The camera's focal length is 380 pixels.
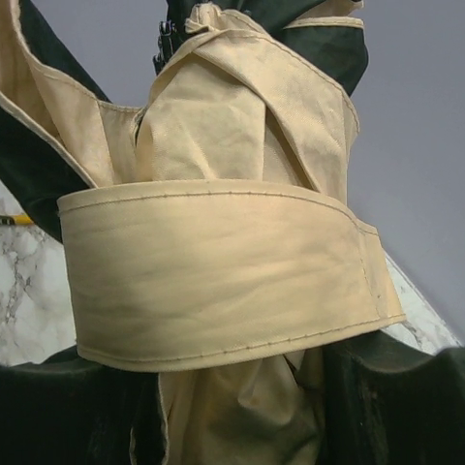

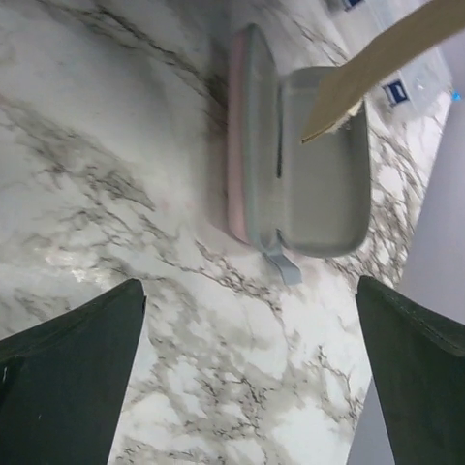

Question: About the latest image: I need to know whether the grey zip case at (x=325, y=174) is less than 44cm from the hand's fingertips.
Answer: yes

